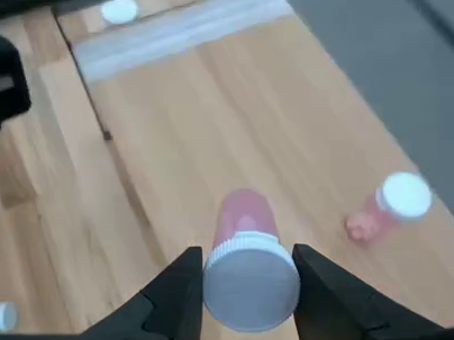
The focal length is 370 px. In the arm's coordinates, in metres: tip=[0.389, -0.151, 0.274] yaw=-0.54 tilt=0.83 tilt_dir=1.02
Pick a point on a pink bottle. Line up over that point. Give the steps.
Pink bottle: at (245, 260)
Going straight down, the gripper lands at: (243, 262)
Offset right in the image ≈ -0.001 m
Offset up in the image ≈ -0.005 m
Image right, in the arm's axes = (cos(yaw), sin(yaw)) = (cos(-0.54), sin(-0.54)) = (0.858, -0.514)
Image up, in the arm's axes = (-sin(yaw), cos(yaw)) = (0.514, 0.858)
Move = offset right · image right + offset up · image up = -0.001 · (0.858, -0.514) + (-0.005) · (0.514, 0.858) = (-0.003, -0.004) m
Target = tip + move = (0.389, -0.151) + (-0.003, -0.004) = (0.386, -0.155) m
Distance to move = √((-0.003)² + (-0.004)²) = 0.005 m
Already lined up (within 0.02 m)? 0.005 < 0.02, so yes
